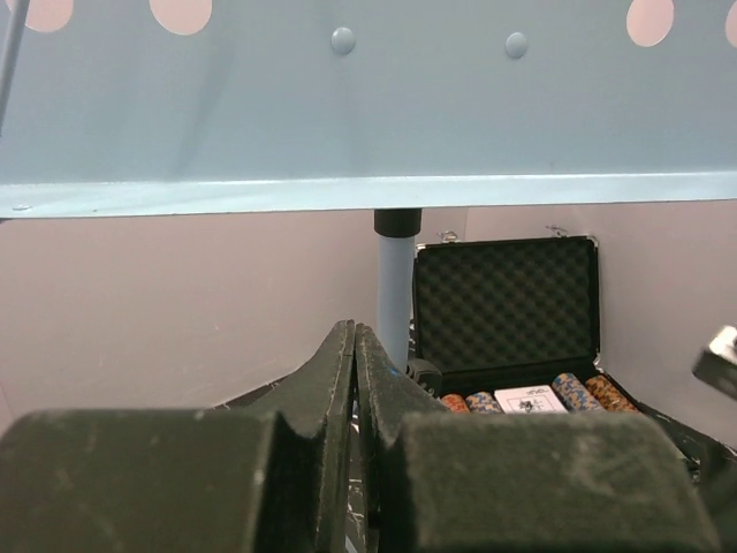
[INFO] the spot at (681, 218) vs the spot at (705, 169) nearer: the spot at (705, 169)
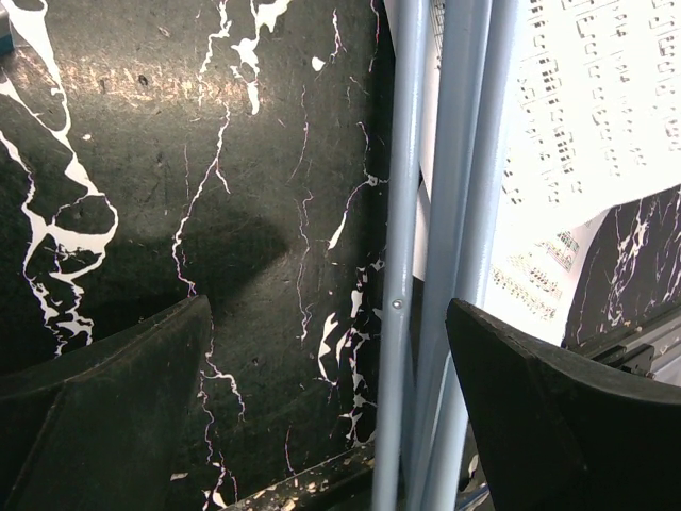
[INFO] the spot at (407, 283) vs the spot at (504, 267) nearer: the spot at (407, 283)
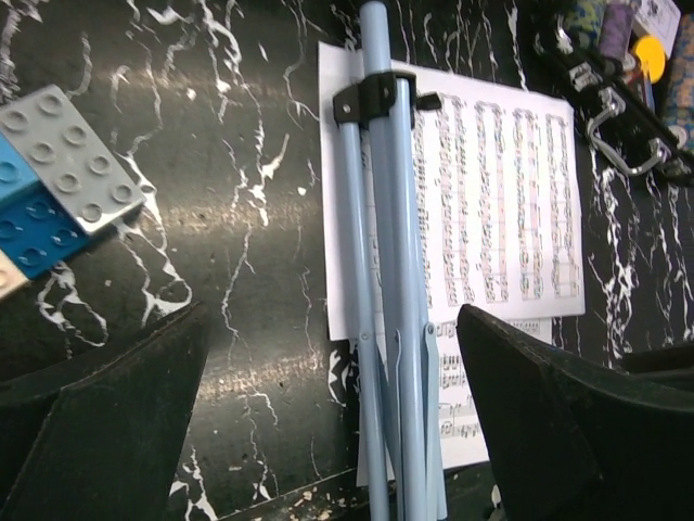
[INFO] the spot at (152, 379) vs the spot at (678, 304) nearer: the spot at (152, 379)
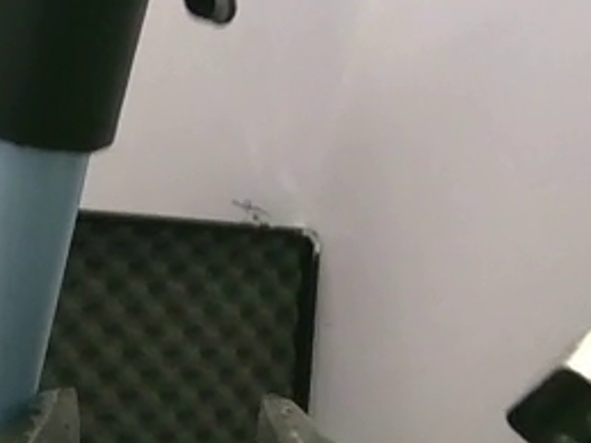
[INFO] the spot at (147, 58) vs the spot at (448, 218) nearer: the spot at (448, 218)
